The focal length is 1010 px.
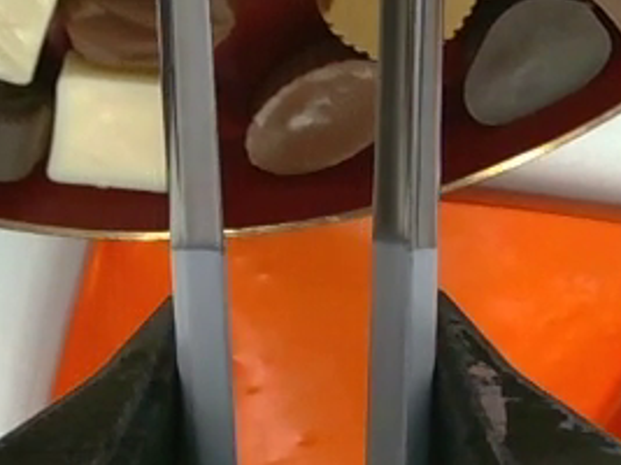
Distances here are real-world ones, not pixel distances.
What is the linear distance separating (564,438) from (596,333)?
22.6 centimetres

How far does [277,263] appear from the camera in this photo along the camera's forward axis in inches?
10.32

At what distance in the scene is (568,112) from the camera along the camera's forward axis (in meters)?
0.22

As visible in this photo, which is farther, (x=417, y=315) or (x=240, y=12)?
(x=240, y=12)

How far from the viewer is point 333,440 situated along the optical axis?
1.035 feet

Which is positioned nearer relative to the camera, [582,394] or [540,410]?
[540,410]

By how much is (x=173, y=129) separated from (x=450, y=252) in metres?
0.17

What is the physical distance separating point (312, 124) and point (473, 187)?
0.06 m

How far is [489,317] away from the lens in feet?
0.96

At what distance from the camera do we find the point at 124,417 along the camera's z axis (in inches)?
3.74

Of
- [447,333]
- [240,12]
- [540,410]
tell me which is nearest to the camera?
[540,410]

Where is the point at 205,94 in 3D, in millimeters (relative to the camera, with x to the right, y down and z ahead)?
(-11, -15, 107)

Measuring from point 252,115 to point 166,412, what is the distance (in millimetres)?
127

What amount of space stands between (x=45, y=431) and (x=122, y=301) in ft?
0.56

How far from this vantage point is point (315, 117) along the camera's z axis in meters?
0.21

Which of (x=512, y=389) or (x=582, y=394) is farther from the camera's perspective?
(x=582, y=394)

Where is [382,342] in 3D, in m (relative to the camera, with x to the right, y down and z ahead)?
(0.008, 0.012, 0.111)

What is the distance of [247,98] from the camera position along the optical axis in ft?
0.74

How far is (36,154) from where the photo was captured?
0.20 meters

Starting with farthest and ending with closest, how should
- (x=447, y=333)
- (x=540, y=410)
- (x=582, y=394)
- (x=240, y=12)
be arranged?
(x=582, y=394) → (x=240, y=12) → (x=447, y=333) → (x=540, y=410)

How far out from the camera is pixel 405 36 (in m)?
0.11

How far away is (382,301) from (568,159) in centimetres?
16.9

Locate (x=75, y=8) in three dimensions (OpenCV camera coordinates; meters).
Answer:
(-0.045, -0.043, 0.192)
